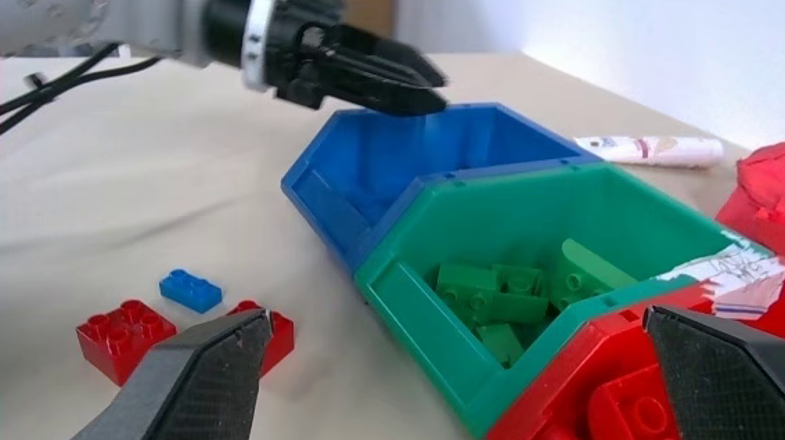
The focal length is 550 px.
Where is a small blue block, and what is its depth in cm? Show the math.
Location: (198, 295)
Edges: (163, 278), (217, 303)
Span in pixels = √((217 - 163)² + (303 - 278)²) = 60 px
Actual span ≈ 3.4 cm
Depth = focal length · actual span / span in pixels = 550 · 3.4 / 60 = 31.2 cm
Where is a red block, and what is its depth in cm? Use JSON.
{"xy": [115, 338], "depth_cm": 24.2}
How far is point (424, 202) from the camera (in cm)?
27.7
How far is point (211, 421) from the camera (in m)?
0.07
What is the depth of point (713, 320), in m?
0.09
